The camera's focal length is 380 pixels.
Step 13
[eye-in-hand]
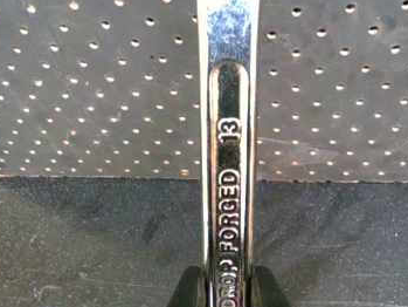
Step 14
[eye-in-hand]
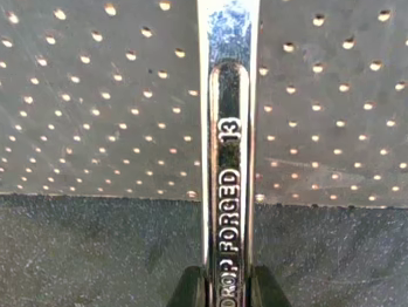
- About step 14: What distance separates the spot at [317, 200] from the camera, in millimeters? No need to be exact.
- The depth is 272 millimetres.
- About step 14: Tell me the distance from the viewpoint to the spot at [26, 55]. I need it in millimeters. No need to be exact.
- Close to 205 millimetres.
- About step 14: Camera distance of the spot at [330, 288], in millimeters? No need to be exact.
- It's 246 millimetres away.
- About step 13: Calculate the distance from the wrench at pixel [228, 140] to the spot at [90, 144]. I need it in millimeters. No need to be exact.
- ~253 millimetres
